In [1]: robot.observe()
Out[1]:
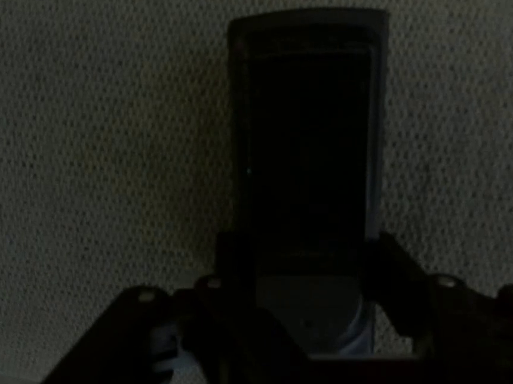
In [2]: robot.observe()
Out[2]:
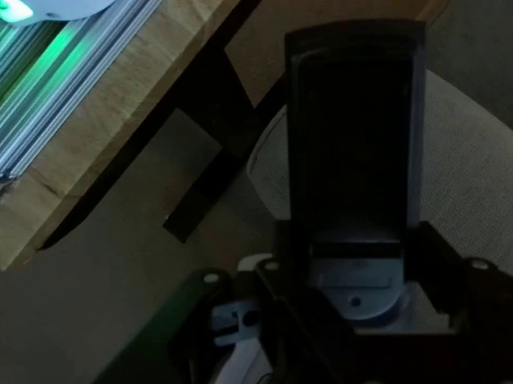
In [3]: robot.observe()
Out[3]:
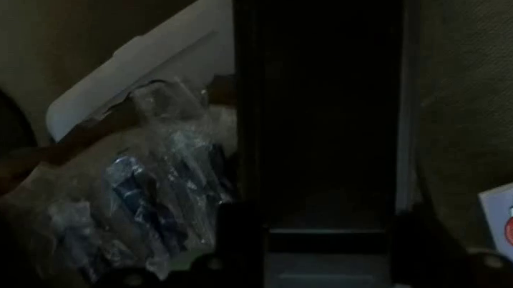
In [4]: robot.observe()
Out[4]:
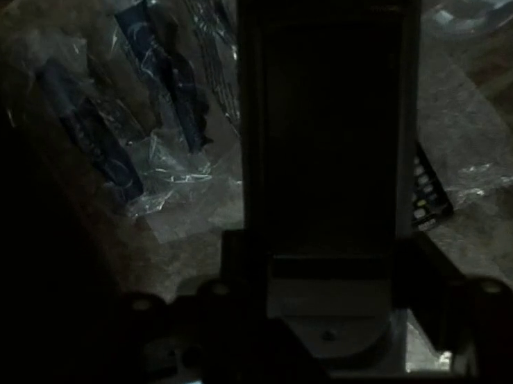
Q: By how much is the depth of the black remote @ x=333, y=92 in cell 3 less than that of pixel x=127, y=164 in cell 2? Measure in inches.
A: 14 inches
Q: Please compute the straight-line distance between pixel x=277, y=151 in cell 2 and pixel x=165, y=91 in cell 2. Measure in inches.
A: 6 inches
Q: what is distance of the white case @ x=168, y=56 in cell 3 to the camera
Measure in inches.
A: 36 inches
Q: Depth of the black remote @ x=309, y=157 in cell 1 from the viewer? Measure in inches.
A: 6 inches
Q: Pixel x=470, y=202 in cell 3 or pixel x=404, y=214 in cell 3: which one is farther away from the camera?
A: pixel x=470, y=202 in cell 3
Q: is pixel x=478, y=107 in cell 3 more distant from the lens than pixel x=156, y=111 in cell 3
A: no
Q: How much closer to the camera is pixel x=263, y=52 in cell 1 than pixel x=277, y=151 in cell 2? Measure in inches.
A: 12 inches
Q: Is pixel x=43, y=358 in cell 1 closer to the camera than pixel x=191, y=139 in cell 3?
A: yes
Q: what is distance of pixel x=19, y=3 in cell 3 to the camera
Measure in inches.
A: 40 inches
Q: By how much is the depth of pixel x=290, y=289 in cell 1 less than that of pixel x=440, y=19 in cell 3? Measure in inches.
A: 10 inches
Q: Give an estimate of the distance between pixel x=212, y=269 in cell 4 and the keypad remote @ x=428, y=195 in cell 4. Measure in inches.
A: 8 inches
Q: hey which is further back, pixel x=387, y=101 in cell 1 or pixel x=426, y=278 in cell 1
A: pixel x=387, y=101 in cell 1
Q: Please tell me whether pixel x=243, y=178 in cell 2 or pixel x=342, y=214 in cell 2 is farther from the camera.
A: pixel x=243, y=178 in cell 2
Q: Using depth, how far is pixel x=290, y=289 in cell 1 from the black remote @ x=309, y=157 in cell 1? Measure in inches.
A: 2 inches
